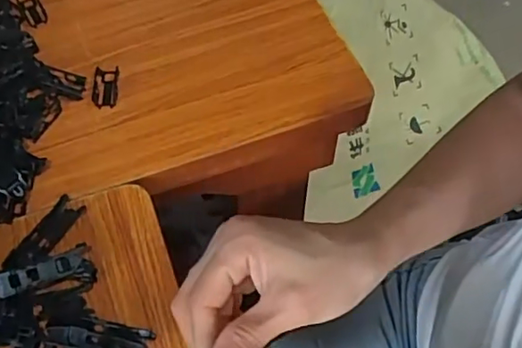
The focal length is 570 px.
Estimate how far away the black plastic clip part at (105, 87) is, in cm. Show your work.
Edges: (100, 67), (98, 108)
Physical span ≈ 3.5 cm
Span in pixels = √((100 − 98)² + (108 − 67)²) = 41 px
Distance = focal length × physical span / span in pixels = 570 × 3.5 / 41 = 48.7 cm
